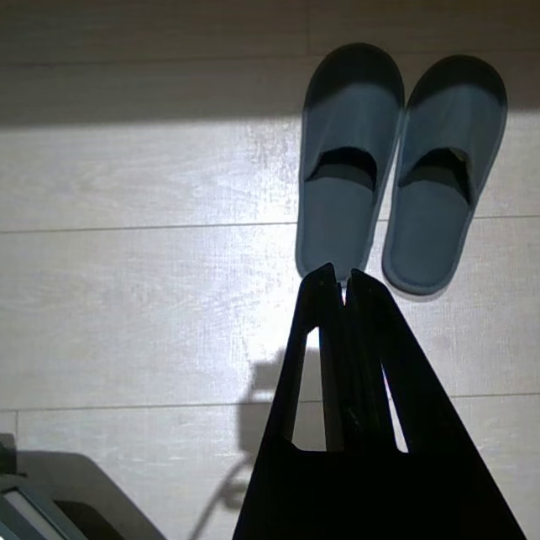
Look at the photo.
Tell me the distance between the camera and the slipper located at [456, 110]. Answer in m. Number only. 0.558
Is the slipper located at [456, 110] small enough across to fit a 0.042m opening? no
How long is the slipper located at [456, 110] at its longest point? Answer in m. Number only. 0.268
